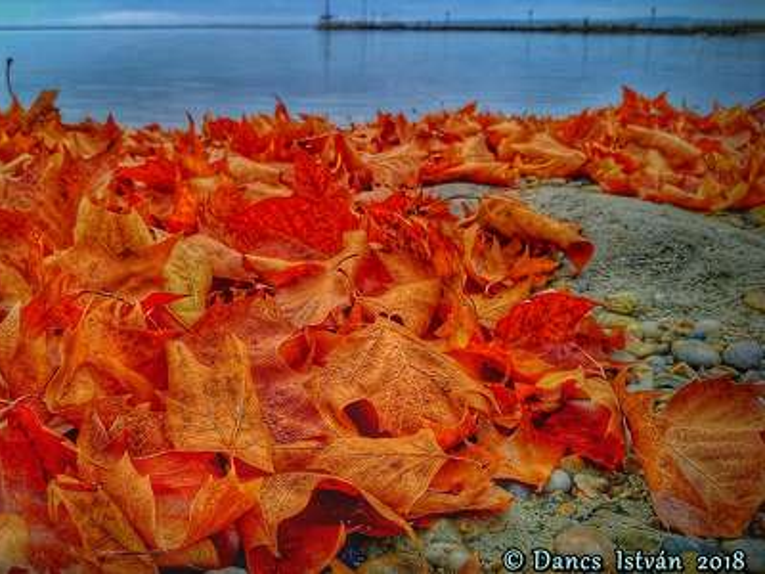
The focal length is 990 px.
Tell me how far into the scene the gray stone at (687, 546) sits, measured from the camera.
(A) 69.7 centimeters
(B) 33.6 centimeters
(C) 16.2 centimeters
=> A
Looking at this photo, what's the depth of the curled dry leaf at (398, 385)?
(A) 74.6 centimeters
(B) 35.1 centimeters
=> A
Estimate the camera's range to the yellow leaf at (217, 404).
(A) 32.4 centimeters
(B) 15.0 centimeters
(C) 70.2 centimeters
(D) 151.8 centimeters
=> C
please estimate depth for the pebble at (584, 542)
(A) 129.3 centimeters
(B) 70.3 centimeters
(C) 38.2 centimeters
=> B
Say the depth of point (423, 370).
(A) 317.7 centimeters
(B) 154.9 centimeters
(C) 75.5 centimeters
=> C
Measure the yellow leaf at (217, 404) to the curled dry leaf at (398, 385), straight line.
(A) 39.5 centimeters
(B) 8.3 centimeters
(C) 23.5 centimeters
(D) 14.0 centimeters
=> D
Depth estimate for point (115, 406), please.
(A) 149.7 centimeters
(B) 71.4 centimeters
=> B
